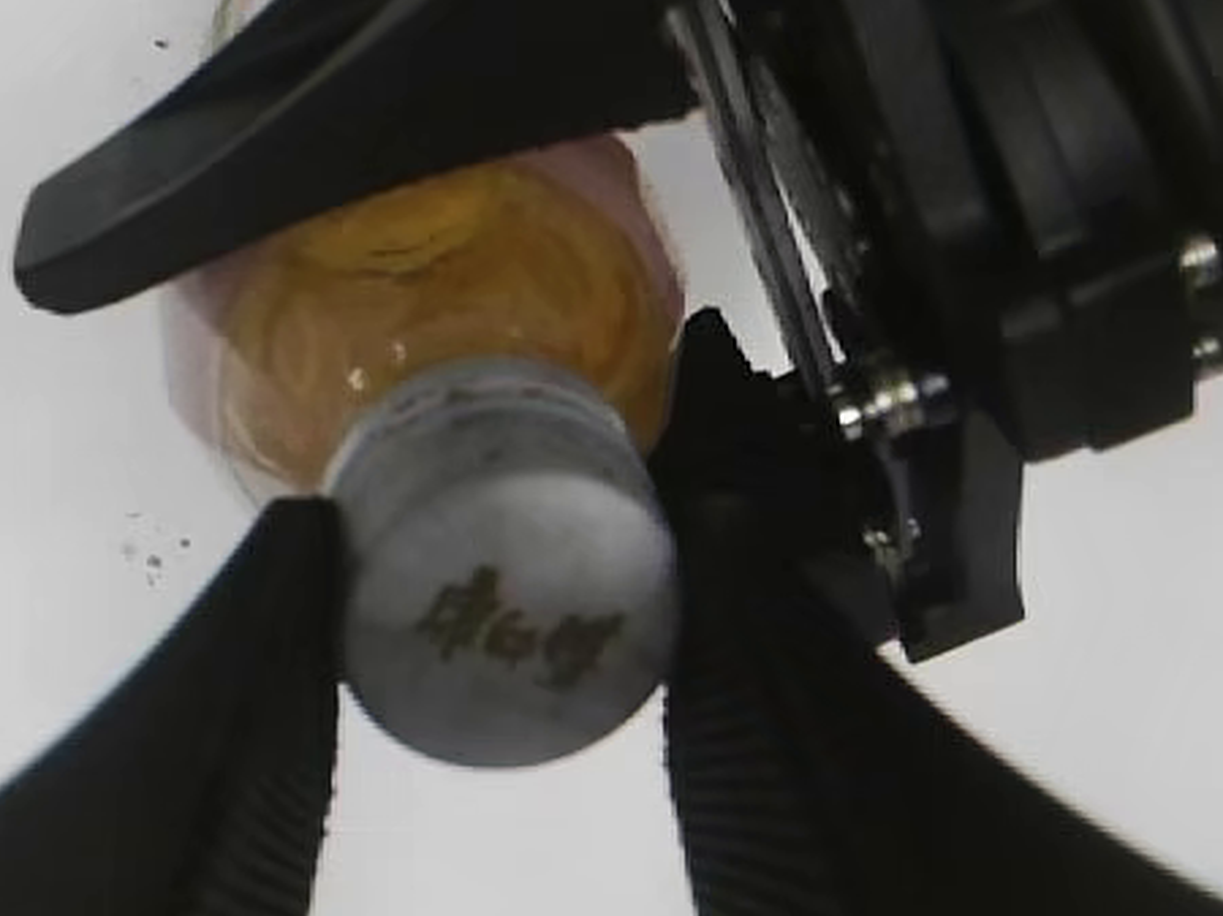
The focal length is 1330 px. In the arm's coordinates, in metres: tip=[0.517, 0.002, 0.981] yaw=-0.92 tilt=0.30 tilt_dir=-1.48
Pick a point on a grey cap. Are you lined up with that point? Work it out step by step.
Grey cap: pixel (504, 599)
Where the gripper would land: (510, 611)
Gap right in the image ≈ -0.002 m
Gap up in the image ≈ 0.010 m
Image right, in the arm's axes = (cos(yaw), sin(yaw)) = (cos(-0.92), sin(-0.92)) = (0.606, -0.796)
Image up, in the arm's axes = (-sin(yaw), cos(yaw)) = (0.796, 0.606)
Move = gap right × image right + gap up × image up = -0.002 × (0.606, -0.796) + 0.010 × (0.796, 0.606) = (0.007, 0.008) m
New position = tip + move = (0.517, 0.002) + (0.007, 0.008) = (0.524, 0.010) m
Distance to move = √(0.007² + 0.008²) = 0.011 m
Lined up (within 0.02 m)? 0.011 < 0.02, so yes
